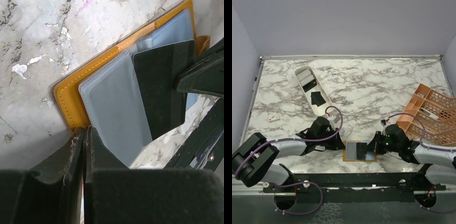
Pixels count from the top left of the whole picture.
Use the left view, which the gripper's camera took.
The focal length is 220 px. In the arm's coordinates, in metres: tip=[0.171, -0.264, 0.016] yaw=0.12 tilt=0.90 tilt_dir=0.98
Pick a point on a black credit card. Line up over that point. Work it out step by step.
Black credit card: at (161, 86)
Where the gripper would land: (80, 129)
Error right in the image ≈ 0.073 m
Error up in the image ≈ 0.024 m
Image right, in the arm's axes = (cos(yaw), sin(yaw)) = (cos(0.12), sin(0.12)) = (0.993, 0.120)
Image up, in the arm's axes = (-sin(yaw), cos(yaw)) = (-0.120, 0.993)
Move = error right · image right + error up · image up = 0.073 · (0.993, 0.120) + 0.024 · (-0.120, 0.993) = (0.070, 0.033) m
Goal = tip + move = (0.171, -0.264) + (0.070, 0.033) = (0.241, -0.231) m
Length of the move = √(0.070² + 0.033²) = 0.077 m
Already lined up (within 0.02 m)? 0.077 ≥ 0.02, so no
